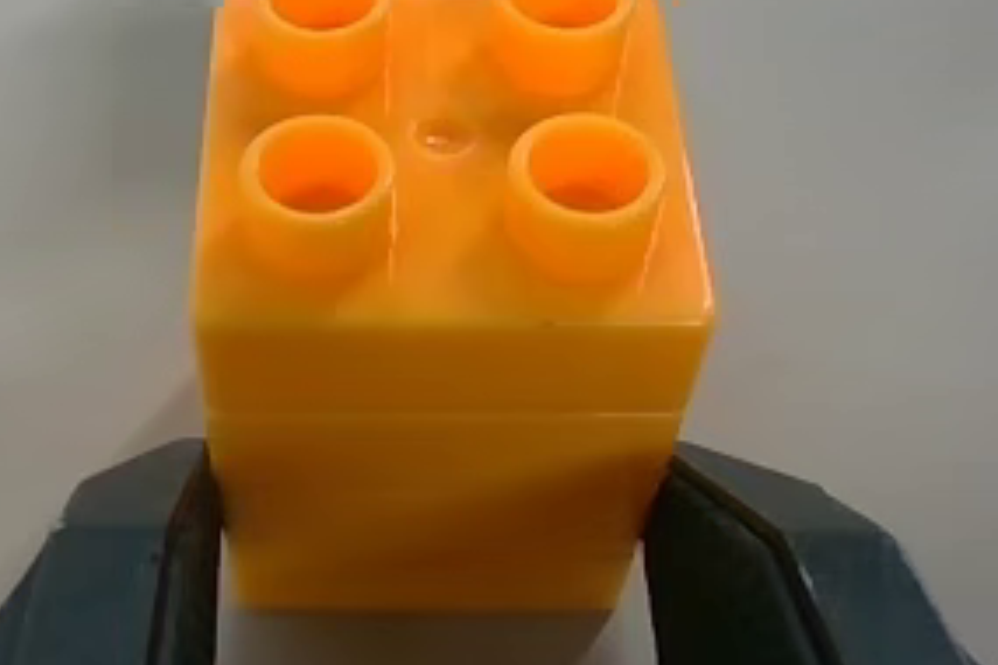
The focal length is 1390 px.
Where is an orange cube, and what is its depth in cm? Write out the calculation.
Pixel: (449, 302)
Edges: (194, 278), (709, 278)
Span in the image = 709 - 194 = 515 px
Physical span ≈ 3.2 cm
Depth = focal length * physical span / span in the image = 1390 * 3.2 / 515 = 8.6 cm
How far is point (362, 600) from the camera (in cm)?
10.6
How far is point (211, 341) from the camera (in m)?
0.086
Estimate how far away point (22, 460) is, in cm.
11.5
